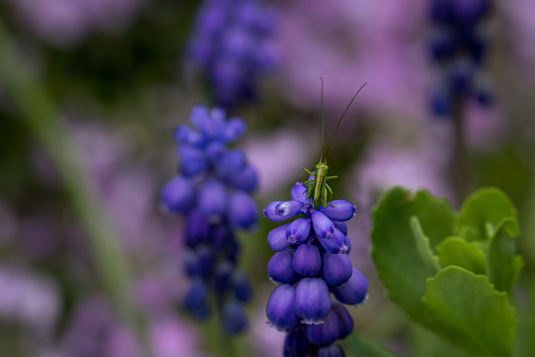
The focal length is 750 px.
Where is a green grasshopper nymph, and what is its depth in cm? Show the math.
Location: (323, 169)
Opposite edges: (314, 205), (364, 83)
Size in the image = √((364 - 314)² + (205 - 83)²) = 132 px
Actual size ≈ 1.5 cm
Depth = focal length · actual size / size in the image = 750 · 1.5 / 132 = 8.5 cm
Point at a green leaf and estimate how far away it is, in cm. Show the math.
Location: (403, 243)
Opposite edges: (402, 307), (410, 192)
Size in the image = √((410 - 402)² + (307 - 192)²) = 115 px
Actual size ≈ 1.5 cm
Depth = focal length · actual size / size in the image = 750 · 1.5 / 115 = 9.8 cm
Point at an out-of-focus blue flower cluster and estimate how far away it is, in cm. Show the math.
Location: (214, 211)
Opposite edges: (206, 107), (223, 330)
Size in the image = √((223 - 206)² + (330 - 107)²) = 224 px
Actual size ≈ 3.6 cm
Depth = focal length · actual size / size in the image = 750 · 3.6 / 224 = 12.1 cm
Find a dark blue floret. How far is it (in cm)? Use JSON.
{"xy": [324, 330], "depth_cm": 8.4}
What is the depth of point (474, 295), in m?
0.084
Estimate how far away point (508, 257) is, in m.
0.092
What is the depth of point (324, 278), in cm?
8.2
